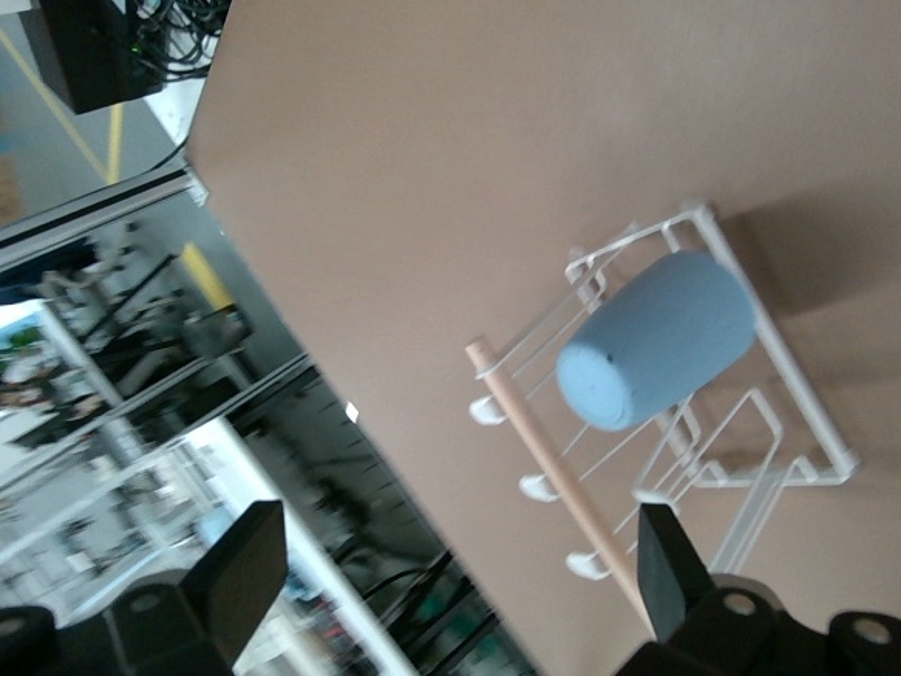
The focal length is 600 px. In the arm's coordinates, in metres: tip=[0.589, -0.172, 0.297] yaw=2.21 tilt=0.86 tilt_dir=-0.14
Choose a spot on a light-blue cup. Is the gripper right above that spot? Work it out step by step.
Light-blue cup: pixel (677, 324)
Going straight down, the gripper lands at: (802, 172)
Gap right in the picture ≈ -0.017 m
Gap up in the picture ≈ -0.050 m
Picture right, in the arm's axes = (cos(yaw), sin(yaw)) = (cos(2.21), sin(2.21)) = (-0.597, 0.803)
Picture up, in the arm's axes = (-sin(yaw), cos(yaw)) = (-0.803, -0.597)
Move = gap right × picture right + gap up × picture up = -0.017 × (-0.597, 0.803) + (-0.050) × (-0.803, -0.597) = (0.050, 0.016) m
New position = tip + move = (0.589, -0.172) + (0.050, 0.016) = (0.639, -0.156) m
Distance to move = √(0.050² + 0.016²) = 0.052 m
Lined up (within 0.02 m)? 0.052 ≥ 0.02, so no
